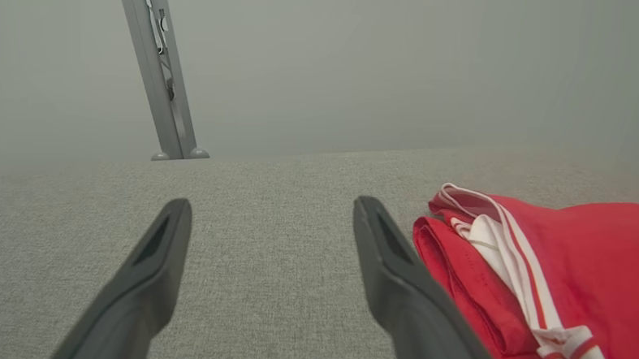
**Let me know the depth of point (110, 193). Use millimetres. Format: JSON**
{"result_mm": 366}

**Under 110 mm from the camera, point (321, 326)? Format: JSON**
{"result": false}

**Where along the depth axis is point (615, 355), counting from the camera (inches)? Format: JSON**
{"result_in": 7.6}

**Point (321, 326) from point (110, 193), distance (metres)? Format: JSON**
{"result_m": 0.251}

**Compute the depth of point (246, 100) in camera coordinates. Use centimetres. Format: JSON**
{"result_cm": 71.1}

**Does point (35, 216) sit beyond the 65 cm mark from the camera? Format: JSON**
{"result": false}

